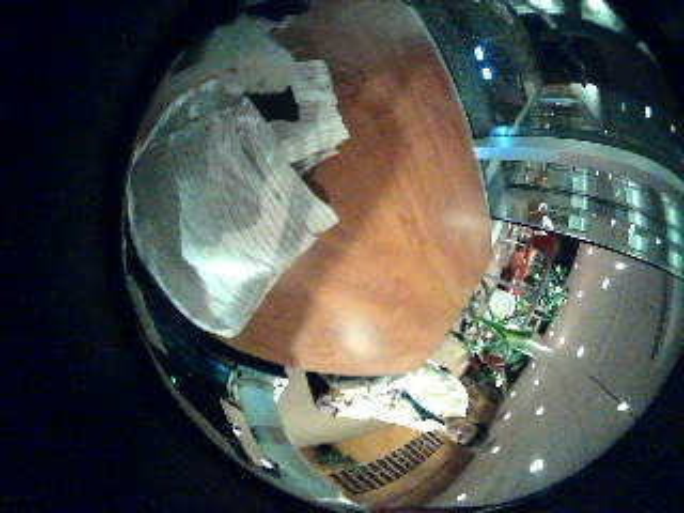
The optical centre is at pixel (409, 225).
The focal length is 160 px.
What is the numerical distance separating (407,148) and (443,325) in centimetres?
57.1

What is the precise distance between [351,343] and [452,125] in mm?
490

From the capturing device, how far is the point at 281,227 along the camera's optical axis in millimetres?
130

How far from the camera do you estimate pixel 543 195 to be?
0.76m

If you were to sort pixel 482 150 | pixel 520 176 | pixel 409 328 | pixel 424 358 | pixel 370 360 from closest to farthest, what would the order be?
1. pixel 370 360
2. pixel 409 328
3. pixel 424 358
4. pixel 482 150
5. pixel 520 176

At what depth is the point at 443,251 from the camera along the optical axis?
0.39 metres

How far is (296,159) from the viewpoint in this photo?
13.4cm

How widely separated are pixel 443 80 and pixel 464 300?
0.70 metres

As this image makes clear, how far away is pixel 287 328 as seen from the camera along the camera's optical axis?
0.556ft

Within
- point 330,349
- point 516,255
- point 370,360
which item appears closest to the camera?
point 330,349

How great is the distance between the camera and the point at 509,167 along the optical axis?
0.77 metres

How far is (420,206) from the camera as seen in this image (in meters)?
0.30

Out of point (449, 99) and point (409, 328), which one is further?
point (409, 328)

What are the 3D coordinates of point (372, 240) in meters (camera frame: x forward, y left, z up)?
(0.243, 0.057, -0.023)

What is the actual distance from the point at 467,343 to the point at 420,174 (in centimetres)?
124.3

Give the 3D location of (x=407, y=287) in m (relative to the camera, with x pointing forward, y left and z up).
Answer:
(0.325, 0.006, -0.130)

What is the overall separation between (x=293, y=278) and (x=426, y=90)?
36.8 centimetres

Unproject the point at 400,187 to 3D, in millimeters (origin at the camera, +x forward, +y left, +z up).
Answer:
(256, 15, 63)

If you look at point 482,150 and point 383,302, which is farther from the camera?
point 482,150

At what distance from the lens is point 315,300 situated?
196mm

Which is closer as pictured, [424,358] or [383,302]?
[383,302]

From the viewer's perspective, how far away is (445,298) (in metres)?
0.46

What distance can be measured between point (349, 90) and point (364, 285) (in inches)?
11.33
